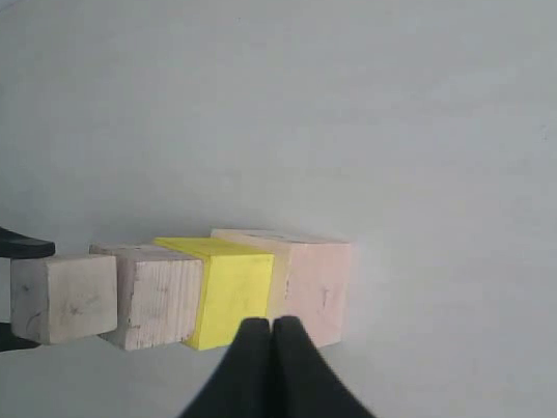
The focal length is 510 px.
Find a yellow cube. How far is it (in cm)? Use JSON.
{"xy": [238, 270], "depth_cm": 34.6}
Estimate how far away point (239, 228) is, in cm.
50.1
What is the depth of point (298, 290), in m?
0.375
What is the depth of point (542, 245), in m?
0.330
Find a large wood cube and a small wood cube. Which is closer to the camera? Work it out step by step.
Large wood cube: pixel (311, 267), depth ≈ 38.6 cm
Small wood cube: pixel (62, 296), depth ≈ 27.1 cm
Compare the depths: 27.1 < 38.6
Answer: small wood cube
